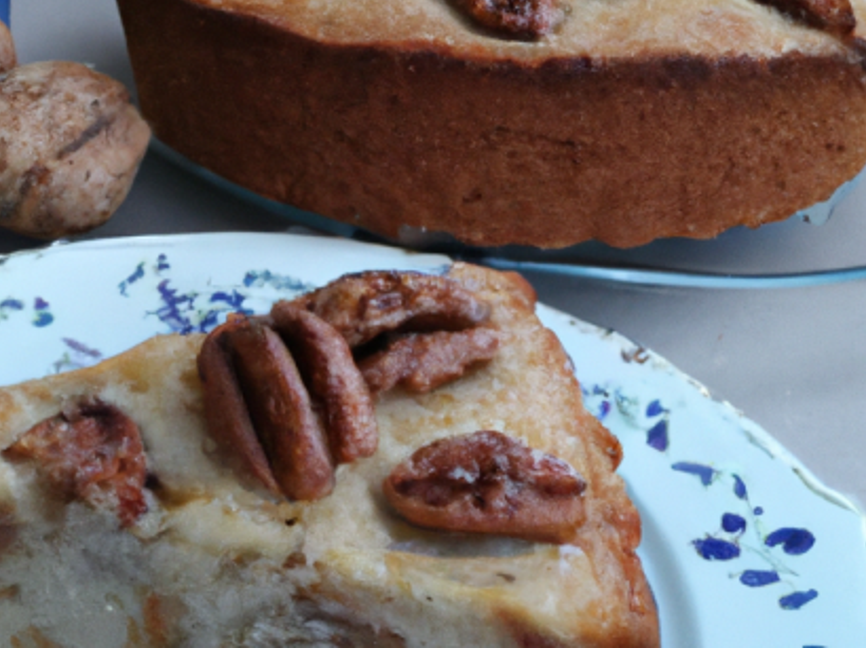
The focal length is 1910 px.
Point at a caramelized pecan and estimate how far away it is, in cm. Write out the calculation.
Pixel: (391, 305)
Edge pixels: (275, 305), (484, 305)
Span in pixels = 484 - 275 = 209 px
True span ≈ 3.4 cm
Distance from the camera = focal length × true span / span in pixels = 1910 × 3.4 / 209 = 31.1 cm
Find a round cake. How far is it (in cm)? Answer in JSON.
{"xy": [510, 39], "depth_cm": 38.1}
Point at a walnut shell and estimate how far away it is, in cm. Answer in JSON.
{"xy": [47, 148], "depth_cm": 38.3}
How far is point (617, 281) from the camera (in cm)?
39.9
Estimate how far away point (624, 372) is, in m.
0.336
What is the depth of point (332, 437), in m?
0.291
